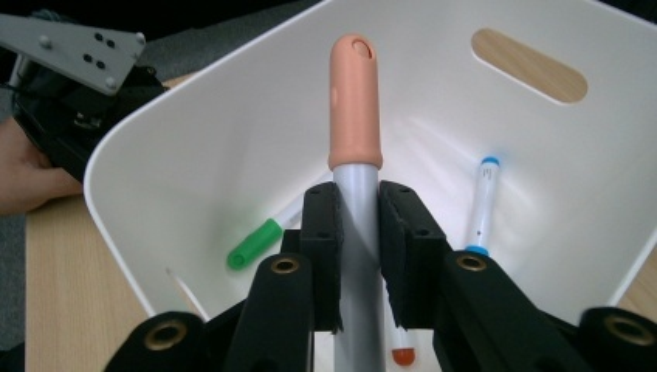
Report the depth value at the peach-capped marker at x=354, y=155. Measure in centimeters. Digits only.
9.6
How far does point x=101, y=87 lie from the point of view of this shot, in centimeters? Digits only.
20.7
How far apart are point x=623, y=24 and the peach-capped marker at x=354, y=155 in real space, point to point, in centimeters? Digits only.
18.8
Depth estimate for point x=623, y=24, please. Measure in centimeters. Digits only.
17.9
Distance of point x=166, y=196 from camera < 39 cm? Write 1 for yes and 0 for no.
1
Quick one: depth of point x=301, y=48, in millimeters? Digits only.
199
